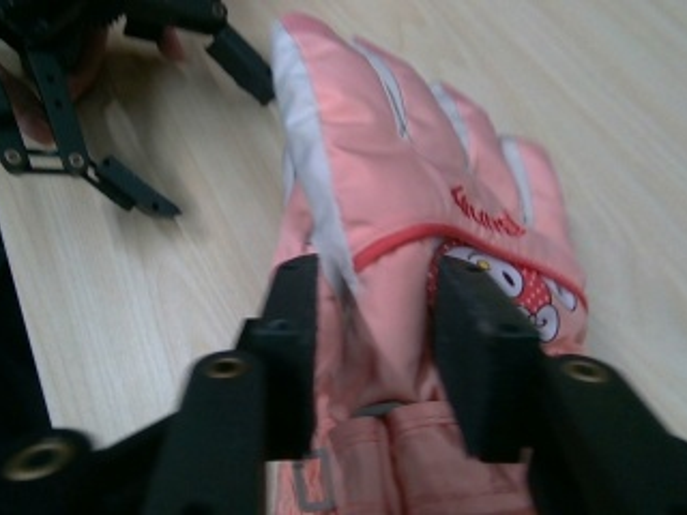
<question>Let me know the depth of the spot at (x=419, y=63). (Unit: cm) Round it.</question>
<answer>About 26cm.</answer>
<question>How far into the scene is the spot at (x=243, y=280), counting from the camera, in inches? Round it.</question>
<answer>Approximately 8in.</answer>
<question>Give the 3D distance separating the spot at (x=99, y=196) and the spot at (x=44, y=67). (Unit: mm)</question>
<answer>It's about 71mm.</answer>
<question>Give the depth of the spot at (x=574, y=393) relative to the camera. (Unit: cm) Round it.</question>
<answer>That's 6cm.</answer>
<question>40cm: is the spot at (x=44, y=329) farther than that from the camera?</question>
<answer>no</answer>
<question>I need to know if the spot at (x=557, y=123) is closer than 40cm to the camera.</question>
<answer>yes</answer>
